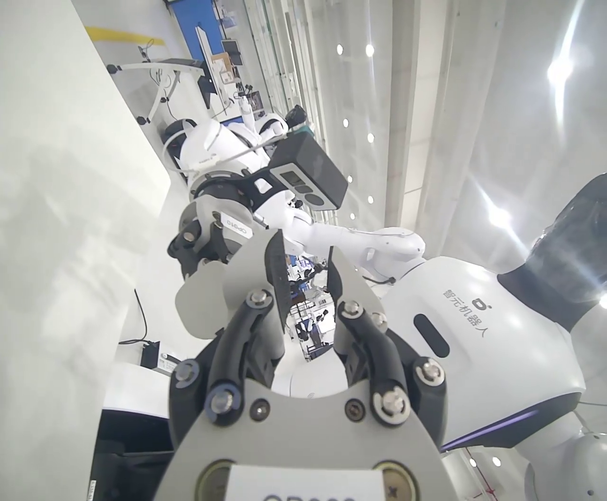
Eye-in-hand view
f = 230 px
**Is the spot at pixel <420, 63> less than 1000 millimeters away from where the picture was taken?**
nope

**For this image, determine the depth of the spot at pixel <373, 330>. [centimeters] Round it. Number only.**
8

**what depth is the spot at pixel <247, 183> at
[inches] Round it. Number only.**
9

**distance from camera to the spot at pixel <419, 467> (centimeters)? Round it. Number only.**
5

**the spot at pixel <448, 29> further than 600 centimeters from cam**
nope

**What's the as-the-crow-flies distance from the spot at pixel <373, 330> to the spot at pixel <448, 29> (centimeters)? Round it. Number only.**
398

